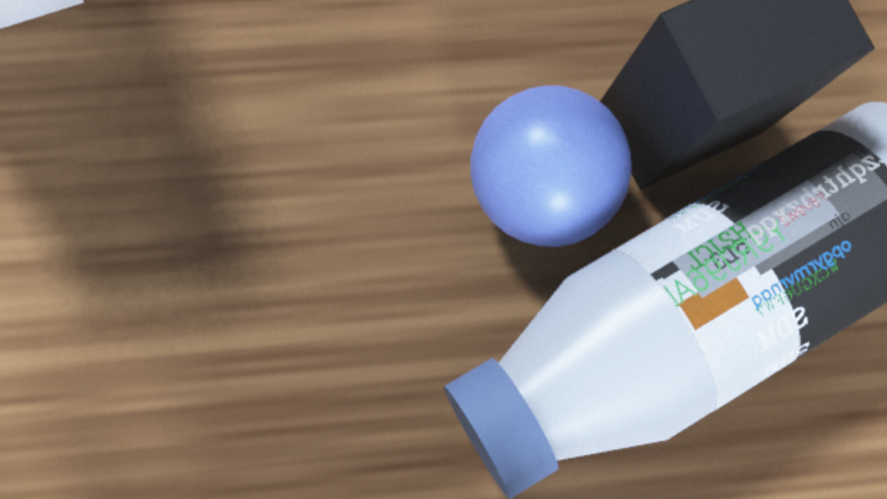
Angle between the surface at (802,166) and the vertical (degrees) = 42
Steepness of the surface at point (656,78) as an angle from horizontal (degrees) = 90
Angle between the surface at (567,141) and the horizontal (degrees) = 5
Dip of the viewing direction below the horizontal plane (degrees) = 80
